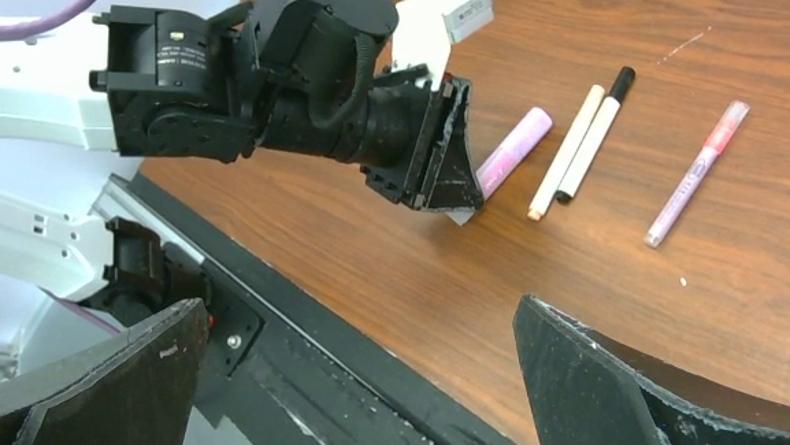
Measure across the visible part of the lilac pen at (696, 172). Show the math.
Real size ≈ 12.1 cm
Edge pixels: (649, 245), (741, 103)
Size in the image = sqrt((741 - 649)^2 + (245 - 103)^2) = 169 px
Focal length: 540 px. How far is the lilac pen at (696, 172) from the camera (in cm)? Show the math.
Depth = focal length * real size / size in the image = 540 * 12.1 / 169 = 38.7 cm
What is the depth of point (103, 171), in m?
0.772
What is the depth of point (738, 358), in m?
0.344
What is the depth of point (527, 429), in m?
0.395
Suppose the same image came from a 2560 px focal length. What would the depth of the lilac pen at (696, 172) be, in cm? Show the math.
Depth = focal length * real size / size in the image = 2560 * 12.1 / 169 = 183.3 cm
